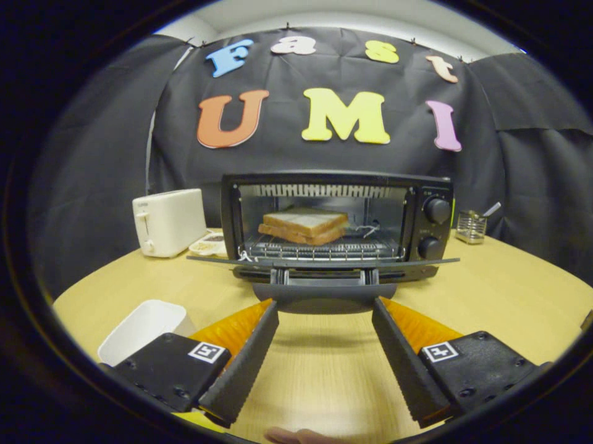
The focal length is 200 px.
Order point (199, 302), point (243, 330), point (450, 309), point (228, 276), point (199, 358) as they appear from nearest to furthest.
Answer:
point (199, 358)
point (243, 330)
point (450, 309)
point (199, 302)
point (228, 276)

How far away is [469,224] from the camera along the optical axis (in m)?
0.431

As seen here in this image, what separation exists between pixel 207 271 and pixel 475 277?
1.662 feet

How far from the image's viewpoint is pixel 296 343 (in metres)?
0.165

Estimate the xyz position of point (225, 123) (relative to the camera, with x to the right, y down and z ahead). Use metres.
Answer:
(-0.304, -0.456, 0.691)

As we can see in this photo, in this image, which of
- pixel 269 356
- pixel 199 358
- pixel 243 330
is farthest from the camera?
pixel 269 356

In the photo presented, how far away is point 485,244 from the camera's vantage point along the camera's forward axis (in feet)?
1.349

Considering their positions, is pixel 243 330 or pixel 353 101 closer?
pixel 243 330

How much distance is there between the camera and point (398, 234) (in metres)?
0.256

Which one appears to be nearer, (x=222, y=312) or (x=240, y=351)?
(x=240, y=351)

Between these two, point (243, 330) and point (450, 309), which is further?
point (450, 309)

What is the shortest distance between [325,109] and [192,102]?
0.615 m

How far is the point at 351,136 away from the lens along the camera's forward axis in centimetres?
67.4

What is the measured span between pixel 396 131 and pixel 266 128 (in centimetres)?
50.8

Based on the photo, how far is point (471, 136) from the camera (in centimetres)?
62.6

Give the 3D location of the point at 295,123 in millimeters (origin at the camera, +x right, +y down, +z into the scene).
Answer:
(-17, -429, 681)

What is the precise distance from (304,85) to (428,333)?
0.952 metres

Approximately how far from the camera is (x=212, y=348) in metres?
0.069

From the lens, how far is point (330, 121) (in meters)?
0.675

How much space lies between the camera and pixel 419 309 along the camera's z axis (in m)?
0.196

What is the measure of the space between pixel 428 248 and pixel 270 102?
0.802 meters

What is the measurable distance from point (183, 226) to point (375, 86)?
37.73 inches

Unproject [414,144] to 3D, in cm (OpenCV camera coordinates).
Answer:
(45.3, -36.6, 65.2)
